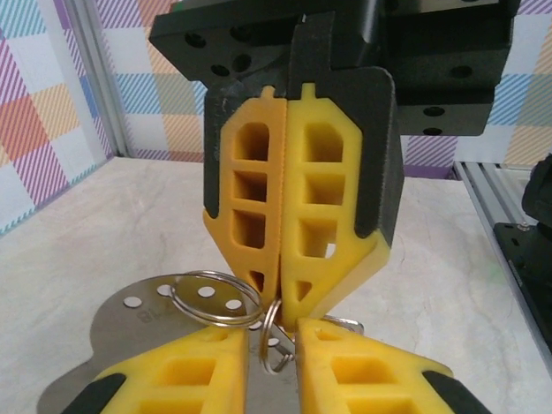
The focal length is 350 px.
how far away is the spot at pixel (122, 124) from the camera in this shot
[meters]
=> Around 0.795 m.
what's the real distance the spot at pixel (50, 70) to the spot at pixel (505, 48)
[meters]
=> Around 0.757 m.
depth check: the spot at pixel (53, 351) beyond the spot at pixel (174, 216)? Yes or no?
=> No.
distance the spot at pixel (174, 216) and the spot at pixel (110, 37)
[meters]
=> Around 0.433 m.
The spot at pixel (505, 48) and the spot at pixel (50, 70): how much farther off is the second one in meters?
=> Around 0.543 m.
